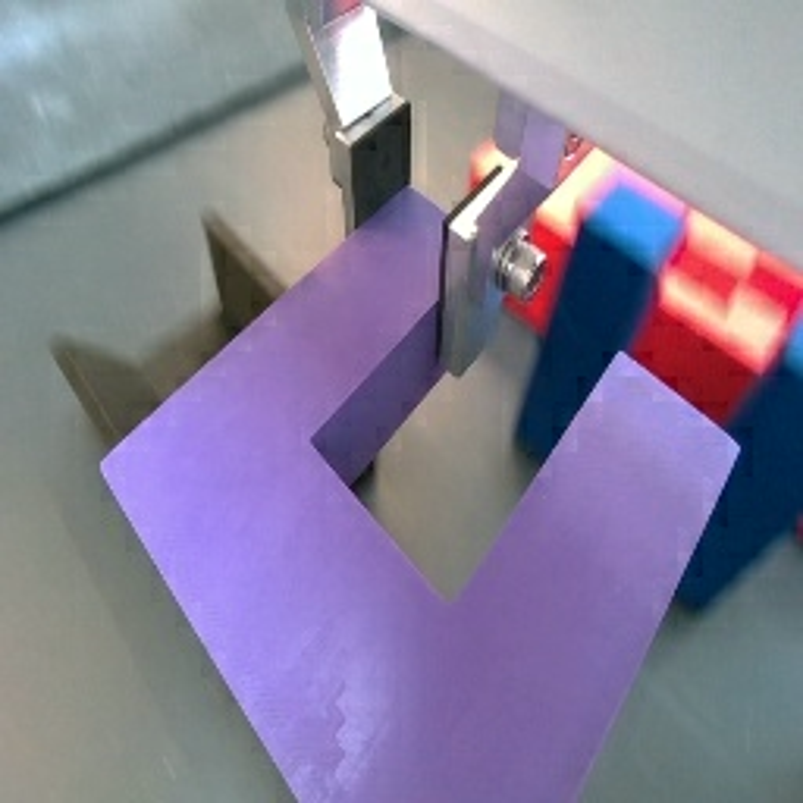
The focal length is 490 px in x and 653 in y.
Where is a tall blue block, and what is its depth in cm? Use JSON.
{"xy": [619, 252], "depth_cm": 16.7}
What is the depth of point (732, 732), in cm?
18.4
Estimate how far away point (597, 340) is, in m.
0.187
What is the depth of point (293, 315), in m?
0.133
